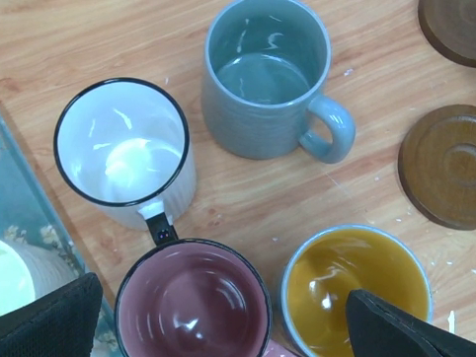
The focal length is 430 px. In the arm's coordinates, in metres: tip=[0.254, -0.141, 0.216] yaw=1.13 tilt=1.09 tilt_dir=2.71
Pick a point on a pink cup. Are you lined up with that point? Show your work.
Pink cup: pixel (194, 303)
Going straight down, the gripper lands at: (228, 315)
Error right in the image ≈ -0.028 m
Error up in the image ≈ 0.009 m
Image right, in the arm's axes = (cos(yaw), sin(yaw)) = (cos(1.13), sin(1.13)) = (0.427, 0.904)
Image up, in the arm's axes = (-sin(yaw), cos(yaw)) = (-0.904, 0.427)
Move = error right × image right + error up × image up = -0.028 × (0.427, 0.904) + 0.009 × (-0.904, 0.427) = (-0.020, -0.021) m
Goal = tip + move = (0.254, -0.141) + (-0.020, -0.021) = (0.234, -0.162) m
Distance to move = √((-0.020)² + (-0.021)²) = 0.029 m
Lined up (within 0.02 m)? 0.029 ≥ 0.02, so no
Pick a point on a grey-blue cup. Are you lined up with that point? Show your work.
Grey-blue cup: pixel (267, 42)
Going straight down, the gripper lands at: (228, 315)
Error right in the image ≈ 0.030 m
Error up in the image ≈ 0.225 m
Image right, in the arm's axes = (cos(yaw), sin(yaw)) = (cos(1.13), sin(1.13)) = (0.427, 0.904)
Image up, in the arm's axes = (-sin(yaw), cos(yaw)) = (-0.904, 0.427)
Move = error right × image right + error up × image up = 0.030 × (0.427, 0.904) + 0.225 × (-0.904, 0.427) = (-0.191, 0.123) m
Goal = tip + move = (0.254, -0.141) + (-0.191, 0.123) = (0.063, -0.018) m
Distance to move = √((-0.191)² + 0.123²) = 0.227 m
Lined up (within 0.02 m)? 0.227 ≥ 0.02, so no
